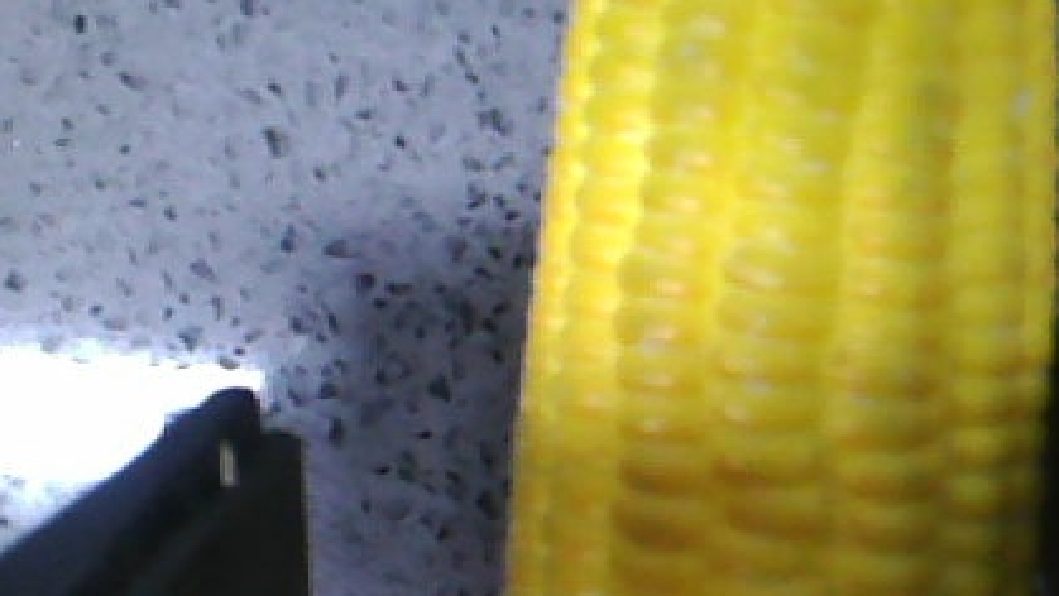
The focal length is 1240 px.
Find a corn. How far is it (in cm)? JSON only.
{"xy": [777, 503], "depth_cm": 9.8}
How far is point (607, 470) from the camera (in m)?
0.103
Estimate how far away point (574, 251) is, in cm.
10.9
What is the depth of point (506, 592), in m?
0.112
